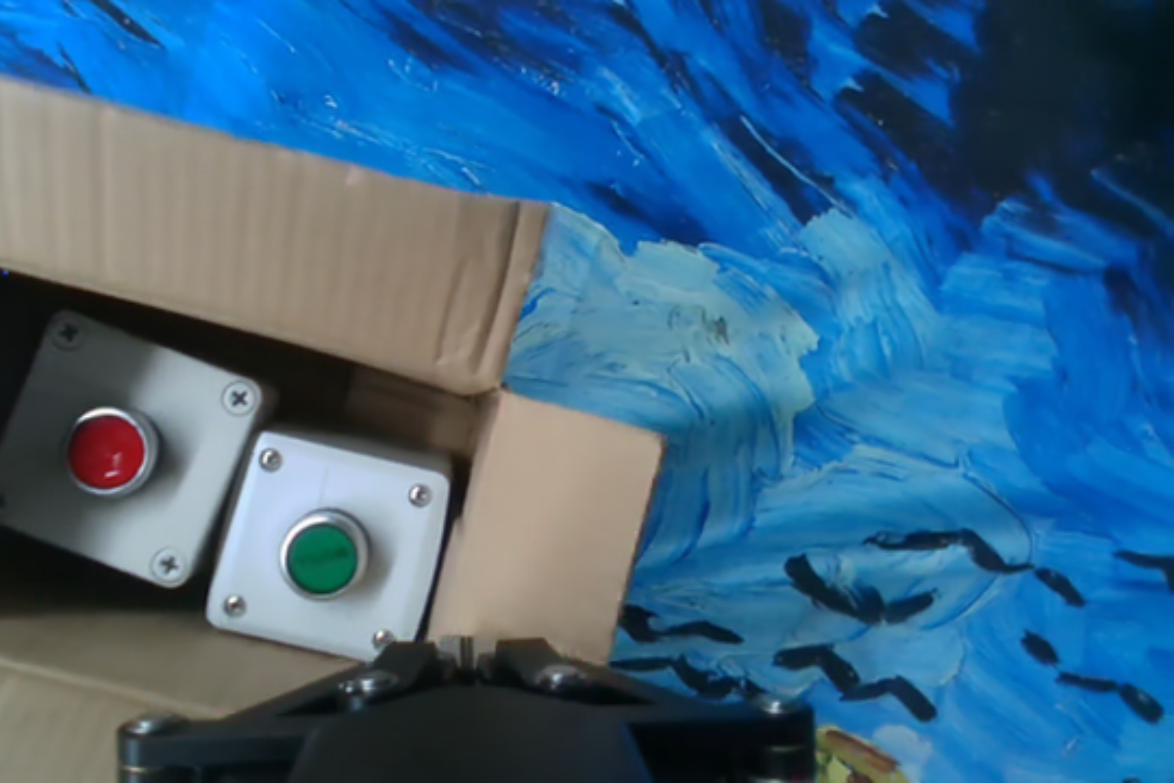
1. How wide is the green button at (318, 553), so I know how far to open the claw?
1 in.
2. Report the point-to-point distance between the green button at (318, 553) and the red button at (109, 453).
3 in.
